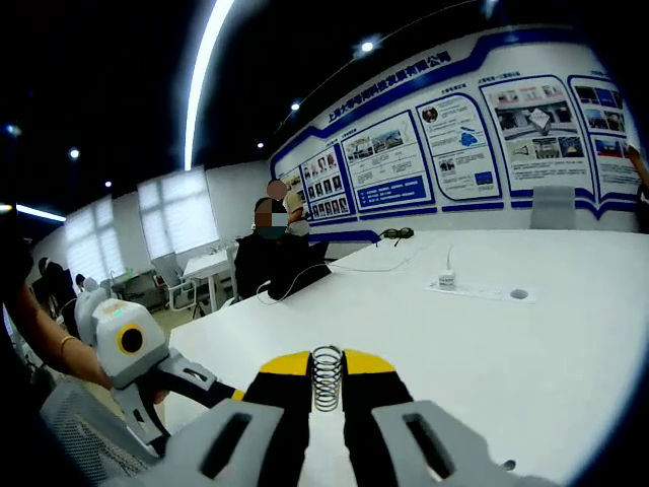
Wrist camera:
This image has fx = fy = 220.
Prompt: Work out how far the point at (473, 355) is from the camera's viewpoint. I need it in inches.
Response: 8.5

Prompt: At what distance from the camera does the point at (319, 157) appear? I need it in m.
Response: 3.236

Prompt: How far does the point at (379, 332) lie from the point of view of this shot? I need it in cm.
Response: 34.7

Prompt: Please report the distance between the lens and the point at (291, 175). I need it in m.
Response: 4.046

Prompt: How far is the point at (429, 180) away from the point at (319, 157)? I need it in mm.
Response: 1884

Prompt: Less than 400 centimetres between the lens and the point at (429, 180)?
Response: Yep.

